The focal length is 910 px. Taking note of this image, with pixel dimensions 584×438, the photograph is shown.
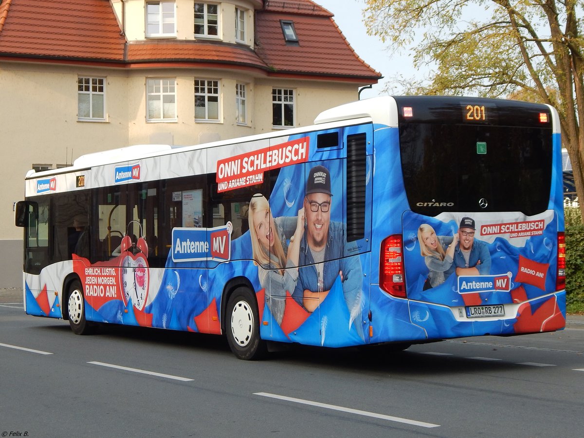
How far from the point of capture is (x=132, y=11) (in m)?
37.2

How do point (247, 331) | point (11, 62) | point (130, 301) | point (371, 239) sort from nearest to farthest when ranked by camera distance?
point (371, 239) < point (247, 331) < point (130, 301) < point (11, 62)

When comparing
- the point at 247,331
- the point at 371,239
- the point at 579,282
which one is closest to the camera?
the point at 371,239

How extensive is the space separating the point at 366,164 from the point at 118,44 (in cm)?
2932

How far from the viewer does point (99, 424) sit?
7.70m

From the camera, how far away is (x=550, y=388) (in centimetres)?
915

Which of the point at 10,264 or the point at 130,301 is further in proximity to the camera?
the point at 10,264

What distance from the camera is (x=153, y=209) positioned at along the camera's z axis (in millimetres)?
14125

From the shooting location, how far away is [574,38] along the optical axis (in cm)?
2222

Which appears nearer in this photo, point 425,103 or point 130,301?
point 425,103

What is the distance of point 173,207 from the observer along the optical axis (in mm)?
13680

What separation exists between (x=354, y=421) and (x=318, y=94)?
113 ft

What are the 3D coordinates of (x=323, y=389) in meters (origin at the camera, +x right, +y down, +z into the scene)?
(0.33, 1.75, 9.41)

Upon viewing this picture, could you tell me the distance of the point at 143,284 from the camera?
47.0 feet

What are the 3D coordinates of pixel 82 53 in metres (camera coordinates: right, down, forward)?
(-8.34, -6.58, 36.41)

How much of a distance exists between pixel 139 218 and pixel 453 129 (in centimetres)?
616

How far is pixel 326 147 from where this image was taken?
10.5 metres

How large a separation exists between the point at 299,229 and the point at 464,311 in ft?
7.16

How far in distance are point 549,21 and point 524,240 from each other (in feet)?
46.9

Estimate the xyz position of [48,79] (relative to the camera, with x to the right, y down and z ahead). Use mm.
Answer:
(-9641, -5530, 36281)

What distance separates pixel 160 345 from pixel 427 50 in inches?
514

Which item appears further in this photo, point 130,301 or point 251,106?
point 251,106

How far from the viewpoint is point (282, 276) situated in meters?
11.2
